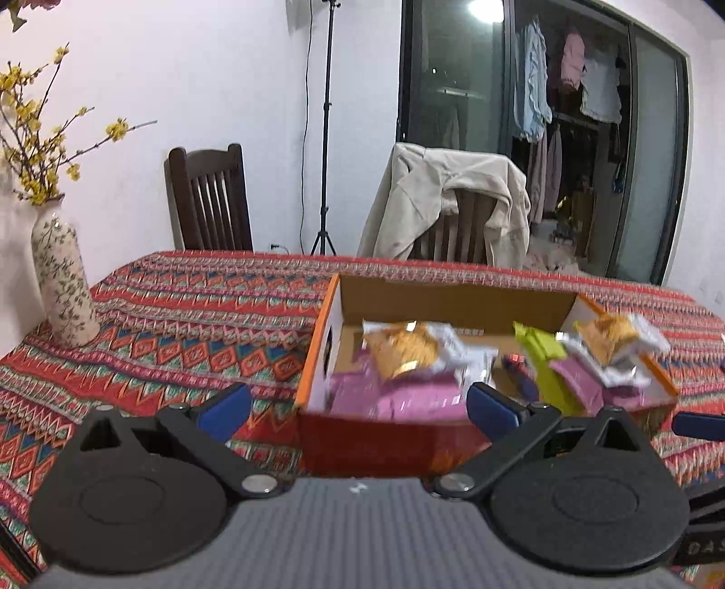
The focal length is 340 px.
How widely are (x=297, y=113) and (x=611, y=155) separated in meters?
3.396

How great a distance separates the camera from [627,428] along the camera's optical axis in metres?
0.070

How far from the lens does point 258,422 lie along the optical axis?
0.267 meters

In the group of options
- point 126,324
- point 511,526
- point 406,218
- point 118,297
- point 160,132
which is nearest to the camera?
point 511,526

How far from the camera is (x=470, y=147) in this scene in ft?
6.064

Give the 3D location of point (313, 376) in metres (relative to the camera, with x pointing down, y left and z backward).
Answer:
(0.052, 0.032, -0.231)

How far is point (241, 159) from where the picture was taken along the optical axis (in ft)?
3.285

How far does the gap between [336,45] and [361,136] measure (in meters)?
0.543

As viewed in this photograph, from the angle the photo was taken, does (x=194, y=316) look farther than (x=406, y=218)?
No

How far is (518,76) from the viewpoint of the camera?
76.52 inches

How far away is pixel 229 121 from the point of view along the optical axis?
3.053ft

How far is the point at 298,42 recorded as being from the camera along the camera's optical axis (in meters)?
1.332

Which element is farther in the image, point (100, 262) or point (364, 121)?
point (364, 121)

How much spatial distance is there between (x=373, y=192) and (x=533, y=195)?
1.893 metres

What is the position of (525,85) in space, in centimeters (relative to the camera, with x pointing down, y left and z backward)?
(-159.3, -123.0, -190.3)

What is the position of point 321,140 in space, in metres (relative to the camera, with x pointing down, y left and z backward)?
(-0.828, 0.196, -1.601)

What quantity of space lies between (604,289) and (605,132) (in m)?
3.559

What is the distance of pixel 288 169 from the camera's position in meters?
1.493

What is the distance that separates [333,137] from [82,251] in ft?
4.730

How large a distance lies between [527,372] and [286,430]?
0.794 ft

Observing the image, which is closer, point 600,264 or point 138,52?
point 138,52

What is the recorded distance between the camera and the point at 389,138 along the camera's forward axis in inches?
66.81

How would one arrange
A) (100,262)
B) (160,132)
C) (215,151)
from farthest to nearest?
(215,151)
(160,132)
(100,262)
